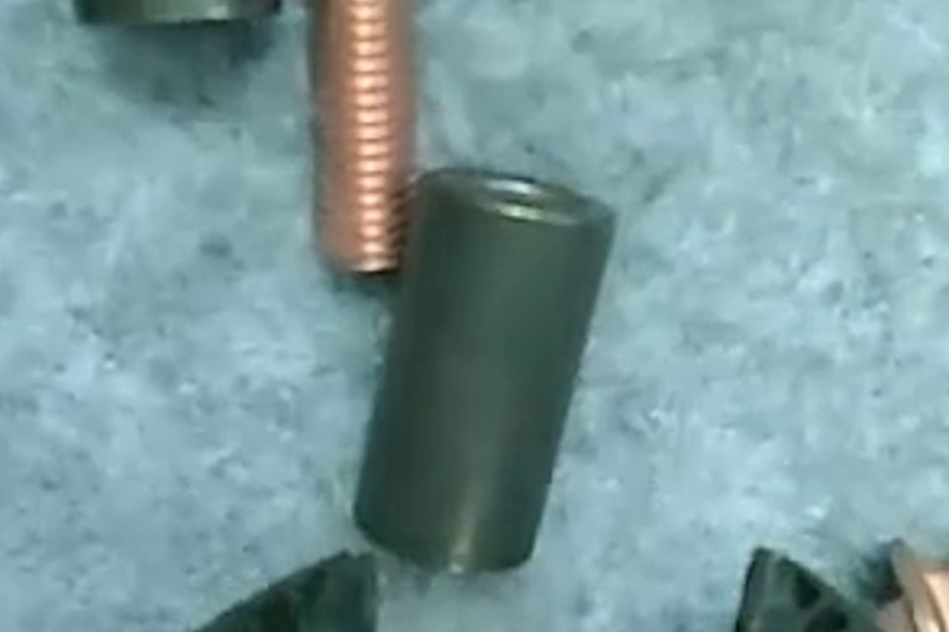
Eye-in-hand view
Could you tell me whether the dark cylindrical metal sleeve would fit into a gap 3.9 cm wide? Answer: yes
